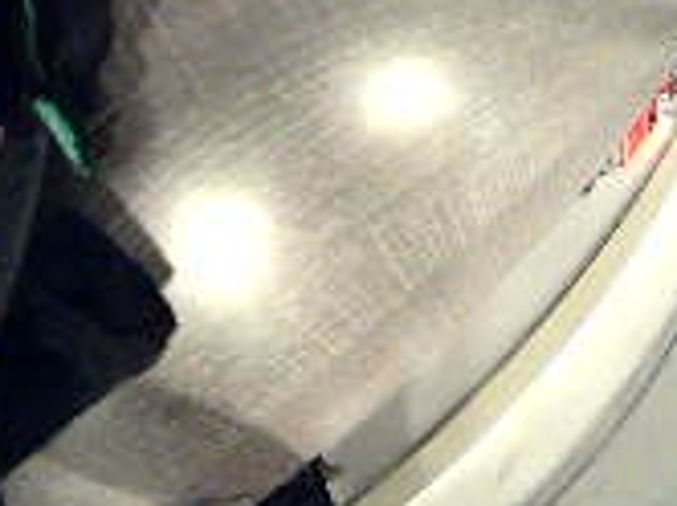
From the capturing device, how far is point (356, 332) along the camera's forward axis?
12.6 cm

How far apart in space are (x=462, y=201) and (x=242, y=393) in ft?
0.383

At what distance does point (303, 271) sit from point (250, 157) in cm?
4.0

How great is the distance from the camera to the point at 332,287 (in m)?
0.113

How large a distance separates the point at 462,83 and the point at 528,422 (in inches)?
37.64

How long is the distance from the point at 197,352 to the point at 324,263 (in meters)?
0.052

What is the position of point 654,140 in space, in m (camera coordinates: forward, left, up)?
(0.758, -1.164, 0.435)

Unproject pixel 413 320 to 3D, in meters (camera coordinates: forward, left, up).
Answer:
(0.137, -0.033, -0.031)

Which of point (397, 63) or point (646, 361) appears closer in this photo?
point (397, 63)

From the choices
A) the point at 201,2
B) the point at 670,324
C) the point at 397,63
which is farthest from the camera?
the point at 670,324

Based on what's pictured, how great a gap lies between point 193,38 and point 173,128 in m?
0.024

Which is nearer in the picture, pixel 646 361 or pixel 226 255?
pixel 226 255

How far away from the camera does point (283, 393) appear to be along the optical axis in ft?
0.398

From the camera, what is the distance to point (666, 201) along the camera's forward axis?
26.84 inches

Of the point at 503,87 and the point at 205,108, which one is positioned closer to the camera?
the point at 205,108

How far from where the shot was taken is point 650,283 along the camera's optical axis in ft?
2.100

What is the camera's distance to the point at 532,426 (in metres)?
0.715

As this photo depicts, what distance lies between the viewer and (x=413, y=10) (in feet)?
0.283

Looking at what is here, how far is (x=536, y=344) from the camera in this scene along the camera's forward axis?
0.802 metres

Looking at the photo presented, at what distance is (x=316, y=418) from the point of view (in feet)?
0.434

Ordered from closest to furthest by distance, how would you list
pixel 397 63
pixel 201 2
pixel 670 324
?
1. pixel 201 2
2. pixel 397 63
3. pixel 670 324

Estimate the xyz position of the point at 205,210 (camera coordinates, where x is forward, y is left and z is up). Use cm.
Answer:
(8.7, 3.8, 1.2)
